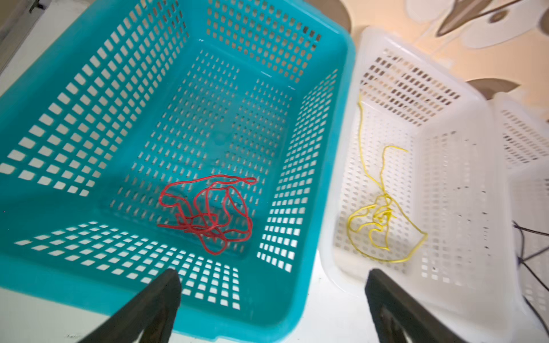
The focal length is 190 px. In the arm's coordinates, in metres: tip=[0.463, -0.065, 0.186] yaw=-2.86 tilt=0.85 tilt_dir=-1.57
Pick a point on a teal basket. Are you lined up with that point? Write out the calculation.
Teal basket: pixel (172, 91)
Going straight down, the gripper lands at: (232, 258)
Gap right in the picture: about -0.100 m
Gap up in the picture: about 0.210 m
Picture right, in the arm's axes = (cos(yaw), sin(yaw)) = (cos(-2.86), sin(-2.86)) = (-0.961, -0.278)
Picture up, in the arm's axes = (-sin(yaw), cos(yaw)) = (0.278, -0.961)
Move = gap right * picture right + gap up * picture up = -0.100 * (-0.961, -0.278) + 0.210 * (0.278, -0.961) = (0.154, -0.174) m
Target = tip + move = (0.463, -0.065) + (0.154, -0.174) = (0.617, -0.239) m
Distance to move = sqrt(0.154^2 + (-0.174)^2) = 0.232 m
Lined up (within 0.02 m)? 0.232 >= 0.02, so no
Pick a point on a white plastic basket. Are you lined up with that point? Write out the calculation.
White plastic basket: pixel (426, 113)
Going straight down, the gripper lands at: (232, 258)
Gap right in the picture: about 0.345 m
Gap up in the picture: about 0.236 m
Picture right, in the arm's axes = (cos(yaw), sin(yaw)) = (cos(-2.86), sin(-2.86)) = (-0.961, -0.278)
Picture up, in the arm's axes = (-sin(yaw), cos(yaw)) = (0.278, -0.961)
Move = gap right * picture right + gap up * picture up = 0.345 * (-0.961, -0.278) + 0.236 * (0.278, -0.961) = (-0.266, -0.323) m
Target = tip + move = (0.463, -0.065) + (-0.266, -0.323) = (0.197, -0.388) m
Distance to move = sqrt((-0.266)^2 + (-0.323)^2) = 0.418 m
Lined up (within 0.02 m)? 0.418 >= 0.02, so no
